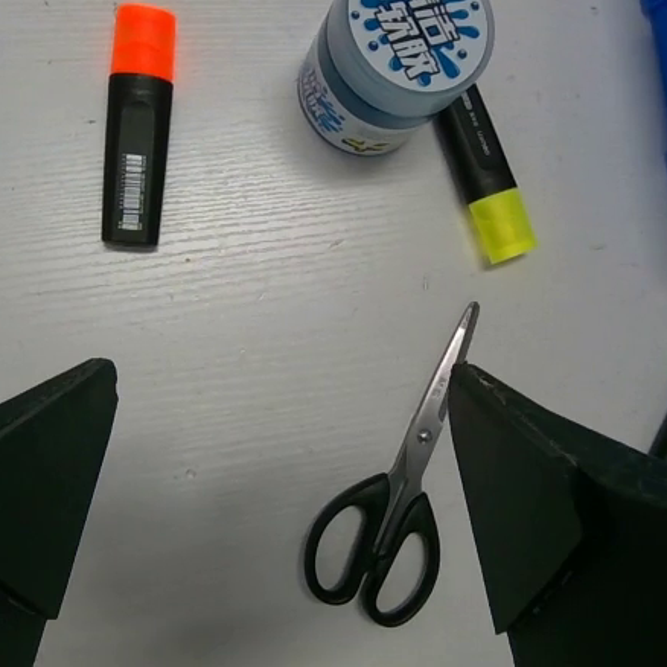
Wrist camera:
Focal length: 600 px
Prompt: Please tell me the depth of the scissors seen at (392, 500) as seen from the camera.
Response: About 28.0 cm

